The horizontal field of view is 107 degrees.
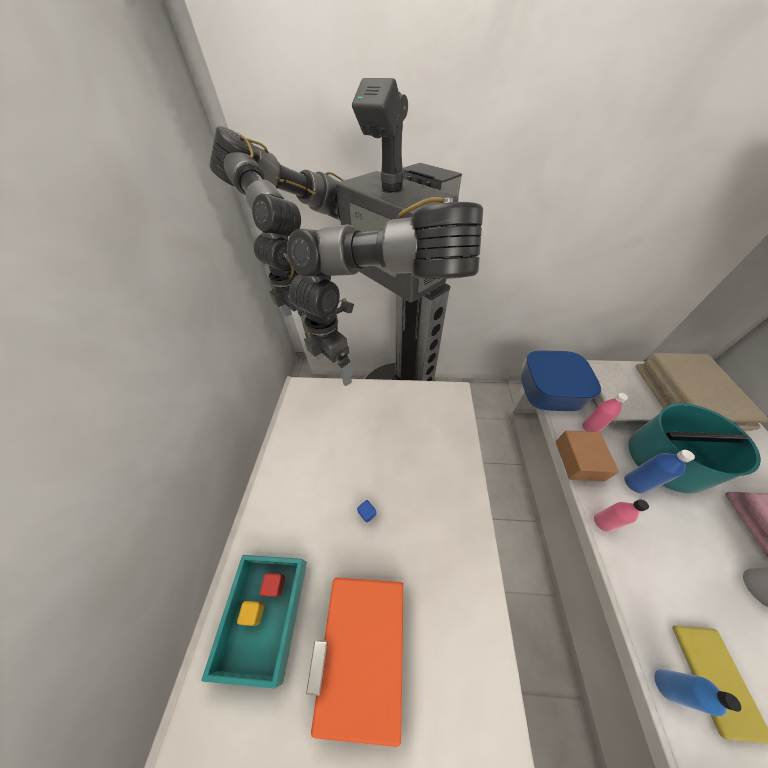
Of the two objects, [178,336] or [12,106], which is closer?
[12,106]

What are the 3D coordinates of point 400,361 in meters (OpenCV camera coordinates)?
(0.092, -0.125, 1.569)

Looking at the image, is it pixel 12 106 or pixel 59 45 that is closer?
pixel 12 106

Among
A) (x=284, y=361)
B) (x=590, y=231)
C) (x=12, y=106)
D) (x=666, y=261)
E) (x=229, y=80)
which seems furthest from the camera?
(x=284, y=361)

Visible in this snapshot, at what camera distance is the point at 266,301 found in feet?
5.475

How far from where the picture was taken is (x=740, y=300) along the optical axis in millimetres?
1608

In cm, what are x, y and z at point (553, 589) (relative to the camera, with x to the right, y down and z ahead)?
(74.3, 90.1, 123.9)

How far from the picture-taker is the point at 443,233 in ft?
1.241

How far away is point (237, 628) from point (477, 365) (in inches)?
68.28

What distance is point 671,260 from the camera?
129.5 cm

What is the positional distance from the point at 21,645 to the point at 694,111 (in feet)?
7.683

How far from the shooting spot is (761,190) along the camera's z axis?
1.075 meters

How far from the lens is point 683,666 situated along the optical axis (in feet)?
2.405

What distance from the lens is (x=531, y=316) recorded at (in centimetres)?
157.6

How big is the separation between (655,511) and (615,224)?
1.135 metres

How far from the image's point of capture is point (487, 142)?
3.332 feet

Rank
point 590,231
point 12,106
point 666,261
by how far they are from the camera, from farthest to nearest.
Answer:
point 666,261 > point 590,231 > point 12,106

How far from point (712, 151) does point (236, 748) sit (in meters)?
2.091

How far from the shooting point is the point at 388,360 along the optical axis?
6.298 ft

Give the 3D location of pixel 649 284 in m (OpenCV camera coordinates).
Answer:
(1.306, -0.489, 1.390)

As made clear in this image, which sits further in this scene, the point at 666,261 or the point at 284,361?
the point at 284,361

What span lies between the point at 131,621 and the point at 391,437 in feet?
3.222

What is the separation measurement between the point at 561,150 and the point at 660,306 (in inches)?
40.40
